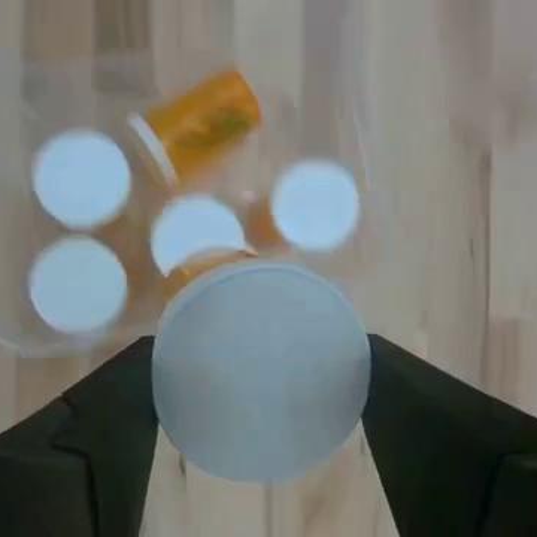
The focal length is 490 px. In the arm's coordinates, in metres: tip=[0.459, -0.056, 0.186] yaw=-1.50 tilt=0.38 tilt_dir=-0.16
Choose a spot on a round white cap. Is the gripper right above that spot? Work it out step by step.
Round white cap: pixel (261, 343)
Where the gripper would land: (258, 352)
Error right in the image ≈ -0.002 m
Error up in the image ≈ 0.004 m
Image right, in the arm's axes = (cos(yaw), sin(yaw)) = (cos(-1.50), sin(-1.50)) = (0.071, -0.997)
Image up, in the arm's axes = (-sin(yaw), cos(yaw)) = (0.997, 0.071)
Move = error right · image right + error up · image up = -0.002 · (0.071, -0.997) + 0.004 · (0.997, 0.071) = (0.004, 0.002) m
Goal = tip + move = (0.459, -0.056) + (0.004, 0.002) = (0.463, -0.054) m
Distance to move = √(0.004² + 0.002²) = 0.004 m
Lined up (within 0.02 m)? 0.004 < 0.02, so yes
